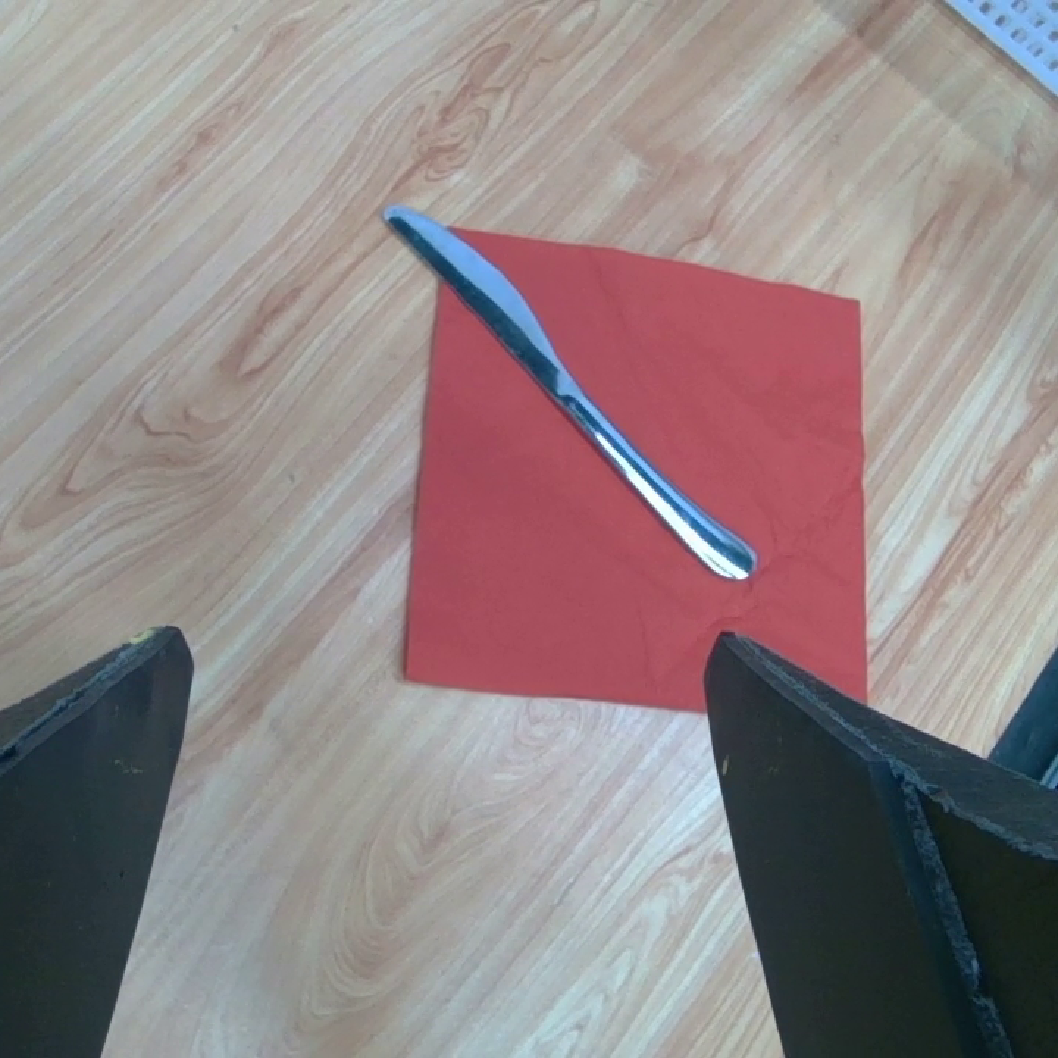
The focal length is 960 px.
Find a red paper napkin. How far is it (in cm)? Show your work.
Pixel: (572, 607)
Edges: (421, 456), (862, 495)
Size in the image = √((862 - 421)² + (495 - 456)²) = 443 px
Real size ≈ 20.0 cm
Depth = focal length × real size / size in the image = 960 × 20.0 / 443 = 43.3 cm
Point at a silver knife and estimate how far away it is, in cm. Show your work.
Pixel: (460, 266)
Edges: (406, 207), (747, 576)
Size in the image = √((747 - 406)² + (576 - 207)²) = 502 px
Real size ≈ 22.2 cm
Depth = focal length × real size / size in the image = 960 × 22.2 / 502 = 42.5 cm
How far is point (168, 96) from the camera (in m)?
0.419
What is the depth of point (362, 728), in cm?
38.3
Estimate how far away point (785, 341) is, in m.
0.441
